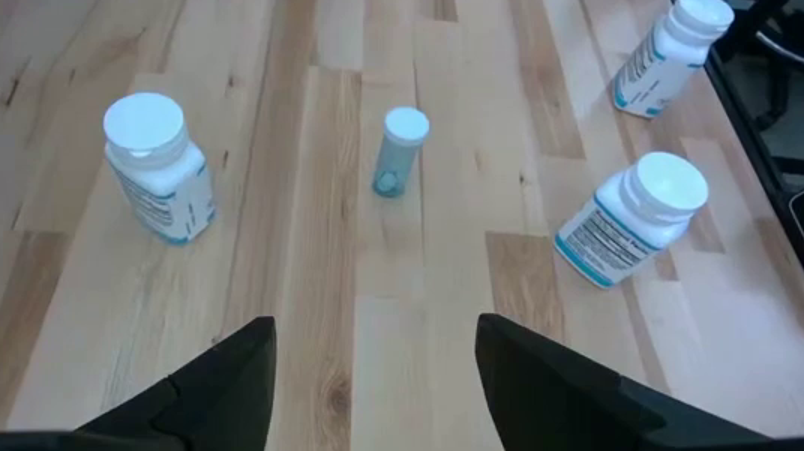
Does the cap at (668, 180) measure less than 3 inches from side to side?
yes

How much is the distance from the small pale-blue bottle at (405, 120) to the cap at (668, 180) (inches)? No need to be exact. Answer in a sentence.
The distance separating the small pale-blue bottle at (405, 120) and the cap at (668, 180) is roughly 6 inches.

